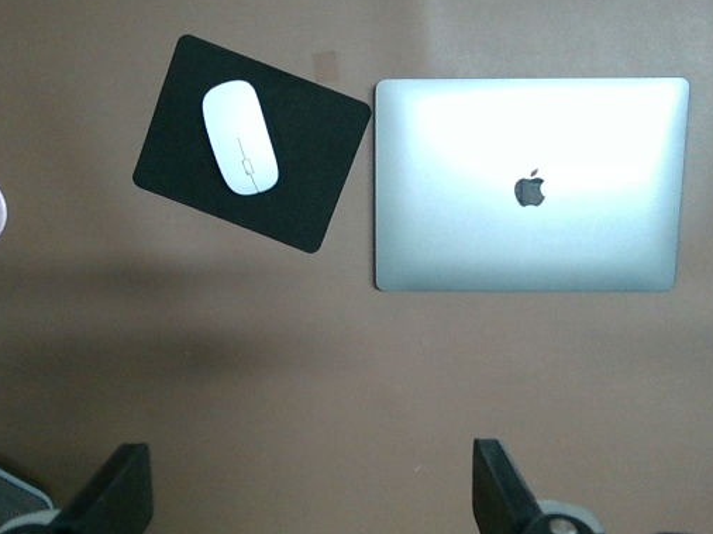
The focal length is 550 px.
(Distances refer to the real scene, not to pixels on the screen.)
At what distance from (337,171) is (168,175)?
175mm

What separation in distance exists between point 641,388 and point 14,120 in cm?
71.5

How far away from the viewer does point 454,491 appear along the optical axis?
24.03 inches

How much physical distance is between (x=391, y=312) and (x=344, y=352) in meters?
0.067

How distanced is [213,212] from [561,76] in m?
0.374

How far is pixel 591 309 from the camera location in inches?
22.41

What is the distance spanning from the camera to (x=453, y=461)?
0.604 meters

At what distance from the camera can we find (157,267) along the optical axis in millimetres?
577

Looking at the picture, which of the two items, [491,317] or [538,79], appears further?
[491,317]

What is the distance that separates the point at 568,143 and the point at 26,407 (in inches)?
25.58

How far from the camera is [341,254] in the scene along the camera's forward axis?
56.8 cm

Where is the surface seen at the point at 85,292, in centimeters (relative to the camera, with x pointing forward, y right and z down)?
(58.5, -29.3, 2.7)

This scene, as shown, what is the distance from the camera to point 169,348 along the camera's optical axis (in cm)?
59.3

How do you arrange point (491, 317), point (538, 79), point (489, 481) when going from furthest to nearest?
point (491, 317) > point (538, 79) > point (489, 481)

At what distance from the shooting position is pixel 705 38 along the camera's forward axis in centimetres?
51.8

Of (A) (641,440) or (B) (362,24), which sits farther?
(A) (641,440)

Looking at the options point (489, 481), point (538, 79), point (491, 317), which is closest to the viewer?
point (489, 481)

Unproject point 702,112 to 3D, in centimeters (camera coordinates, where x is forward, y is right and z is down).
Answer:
(53.0, 34.0, -15.2)

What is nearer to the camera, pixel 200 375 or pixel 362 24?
pixel 362 24

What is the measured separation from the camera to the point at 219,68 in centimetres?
53.8

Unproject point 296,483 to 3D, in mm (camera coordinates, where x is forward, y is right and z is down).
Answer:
(616, -67, 242)

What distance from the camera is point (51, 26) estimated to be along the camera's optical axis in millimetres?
536

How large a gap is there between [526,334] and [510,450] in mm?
130
